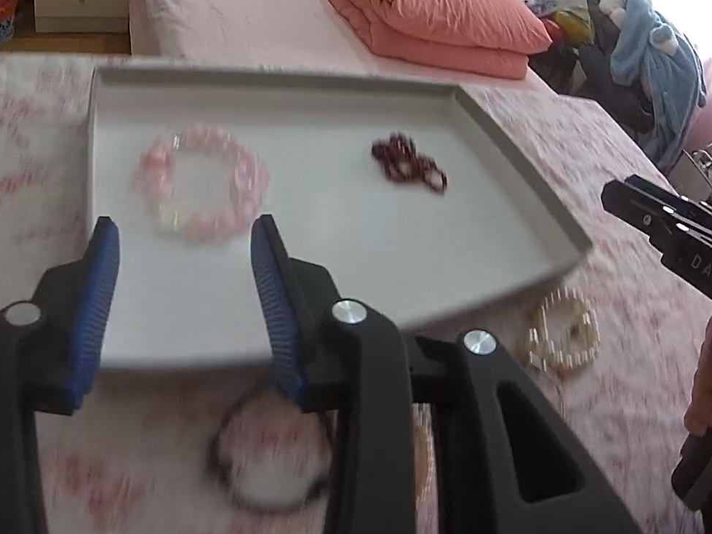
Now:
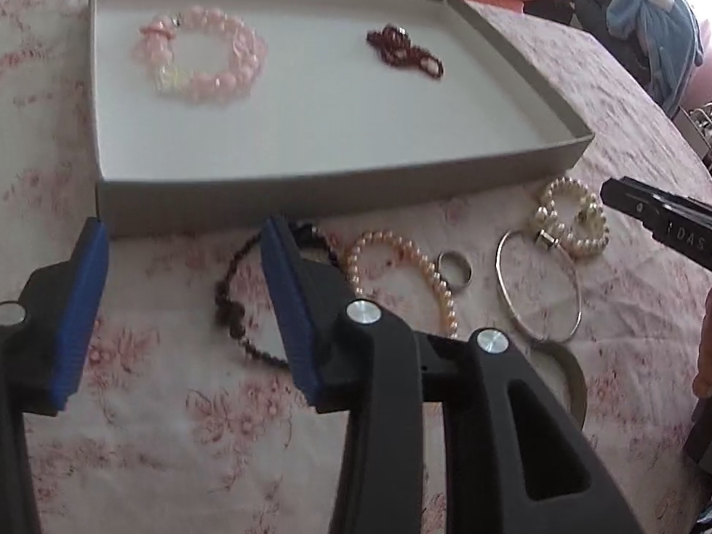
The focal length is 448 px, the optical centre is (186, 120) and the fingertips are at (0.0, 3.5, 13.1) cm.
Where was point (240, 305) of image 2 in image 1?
[230, 458]
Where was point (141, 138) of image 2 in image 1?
[139, 286]
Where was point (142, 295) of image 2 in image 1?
[139, 446]
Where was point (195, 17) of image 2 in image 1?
[196, 136]
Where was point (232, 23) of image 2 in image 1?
[234, 145]
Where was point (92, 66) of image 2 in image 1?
[90, 198]
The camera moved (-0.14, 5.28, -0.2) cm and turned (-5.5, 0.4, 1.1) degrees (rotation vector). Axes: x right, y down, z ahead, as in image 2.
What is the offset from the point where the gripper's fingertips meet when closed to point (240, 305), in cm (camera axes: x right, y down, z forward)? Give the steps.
Match in image 1: (230, 458)
Lens distortion: too large to triangulate
Estimated depth ≈ 15.5 cm
Right of the camera ≈ 2.0 cm
Down from the camera ≈ 6.8 cm
From the fingertips = (right, down, depth) − fingertips = (2.0, 6.8, 15.5) − (0.0, 3.5, 13.1) = (2.0, 3.3, 2.4) cm
Would closing now pinch that exact spot? no
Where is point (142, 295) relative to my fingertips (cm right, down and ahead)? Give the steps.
Match in image 1: (139, 446)
Lens distortion: too large to triangulate
Estimated depth ≈ 15.9 cm
Right of the camera ≈ -1.6 cm
Down from the camera ≈ 6.6 cm
From the fingertips = (right, down, depth) − fingertips = (-1.6, 6.6, 15.9) − (0.0, 3.5, 13.1) = (-1.6, 3.1, 2.8) cm
Would closing now pinch that exact spot? no
